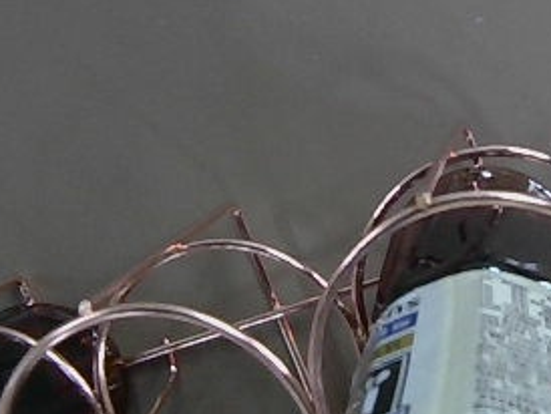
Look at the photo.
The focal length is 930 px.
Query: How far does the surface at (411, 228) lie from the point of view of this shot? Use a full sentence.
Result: From the lens, the surface at (411, 228) is about 256 millimeters away.
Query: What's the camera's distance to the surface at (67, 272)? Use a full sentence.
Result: Along the camera's viewing axis, the surface at (67, 272) is 377 millimeters out.
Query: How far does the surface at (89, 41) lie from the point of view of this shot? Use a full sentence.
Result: The distance between the camera and the surface at (89, 41) comes out to 355 millimeters.
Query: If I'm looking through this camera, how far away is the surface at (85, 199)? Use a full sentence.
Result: The surface at (85, 199) sits 369 millimeters from the camera.
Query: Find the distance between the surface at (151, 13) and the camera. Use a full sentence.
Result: The surface at (151, 13) appears at a camera distance of 349 millimeters.
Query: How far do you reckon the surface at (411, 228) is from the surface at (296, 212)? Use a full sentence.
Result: The surface at (411, 228) and the surface at (296, 212) are 108 millimeters apart.
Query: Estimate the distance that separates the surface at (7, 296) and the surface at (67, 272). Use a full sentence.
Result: The Euclidean distance from the surface at (7, 296) to the surface at (67, 272) measures 25 millimeters.
